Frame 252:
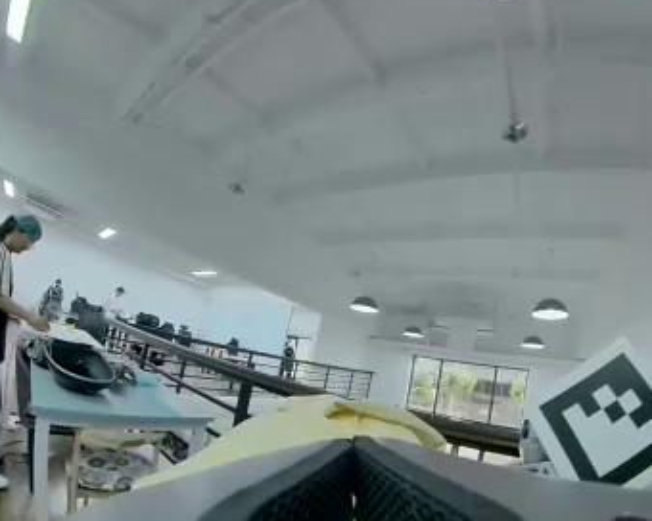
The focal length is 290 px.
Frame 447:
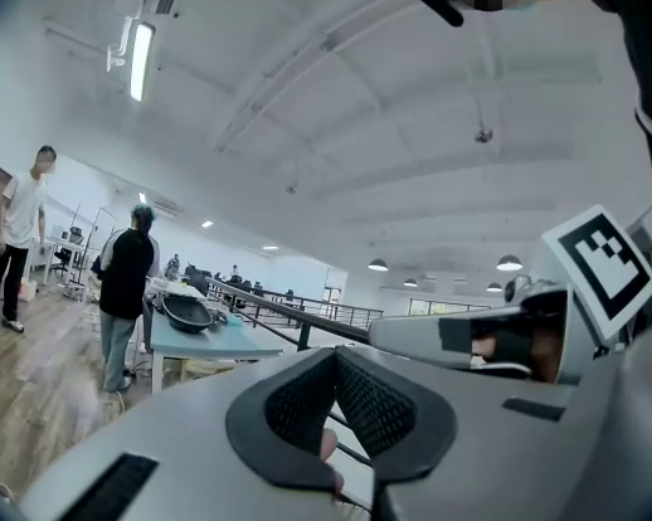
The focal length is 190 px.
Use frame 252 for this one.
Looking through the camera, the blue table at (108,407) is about 0.95 meters away.
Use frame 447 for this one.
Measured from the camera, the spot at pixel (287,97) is 2.11 meters away.
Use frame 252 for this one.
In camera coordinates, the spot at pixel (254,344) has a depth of 5.33 meters.
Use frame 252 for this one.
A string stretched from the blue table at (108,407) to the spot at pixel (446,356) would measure 6.11 meters.
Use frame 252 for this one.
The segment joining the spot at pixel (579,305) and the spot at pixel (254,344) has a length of 6.83 meters.
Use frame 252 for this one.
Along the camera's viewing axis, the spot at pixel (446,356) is 5.71 meters out.
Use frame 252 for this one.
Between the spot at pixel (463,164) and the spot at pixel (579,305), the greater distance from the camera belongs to the spot at pixel (579,305).
